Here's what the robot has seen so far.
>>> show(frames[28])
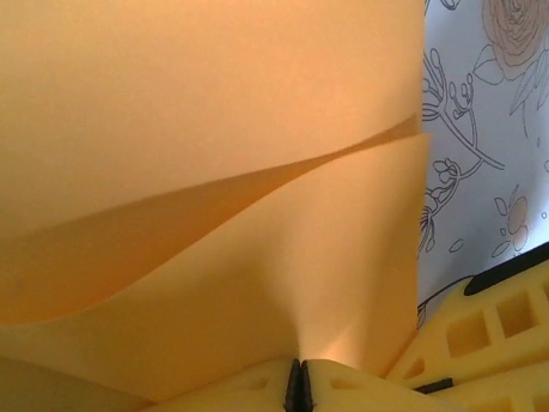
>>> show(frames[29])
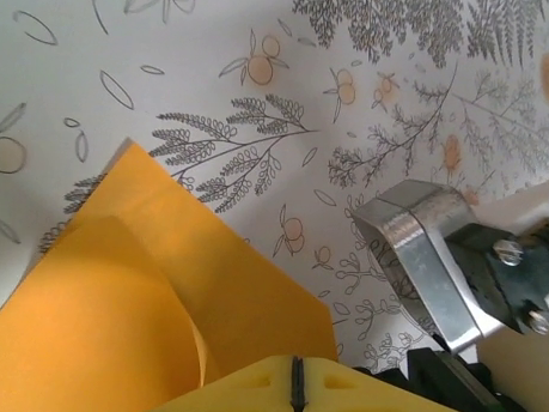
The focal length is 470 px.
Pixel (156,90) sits 14.3 centimetres from the camera.
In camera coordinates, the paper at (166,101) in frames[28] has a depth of 6.7 centimetres.
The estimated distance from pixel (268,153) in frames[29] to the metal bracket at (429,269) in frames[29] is 7.9 centimetres.
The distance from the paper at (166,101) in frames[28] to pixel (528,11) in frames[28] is 10.9 centimetres.
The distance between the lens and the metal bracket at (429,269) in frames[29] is 11.5 centimetres.
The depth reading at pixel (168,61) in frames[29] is 14.6 centimetres.
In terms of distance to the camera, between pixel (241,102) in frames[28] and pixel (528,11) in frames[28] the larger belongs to pixel (528,11) in frames[28].
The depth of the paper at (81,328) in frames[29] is 12.7 centimetres.
